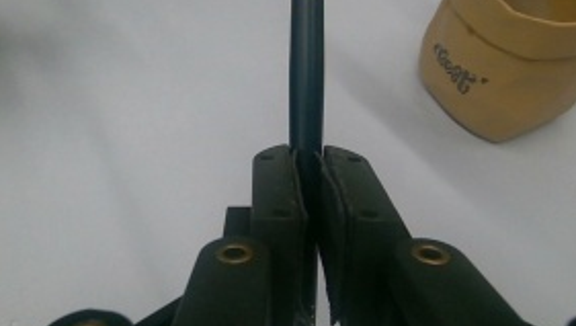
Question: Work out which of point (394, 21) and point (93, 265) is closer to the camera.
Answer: Point (93, 265).

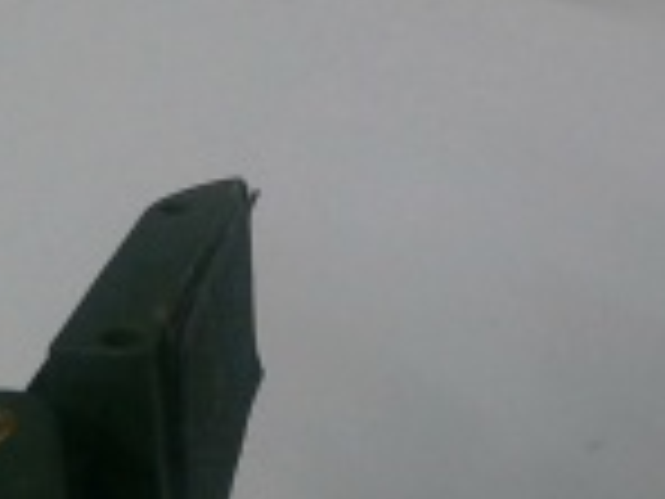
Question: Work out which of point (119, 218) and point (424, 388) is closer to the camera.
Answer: Point (424, 388).

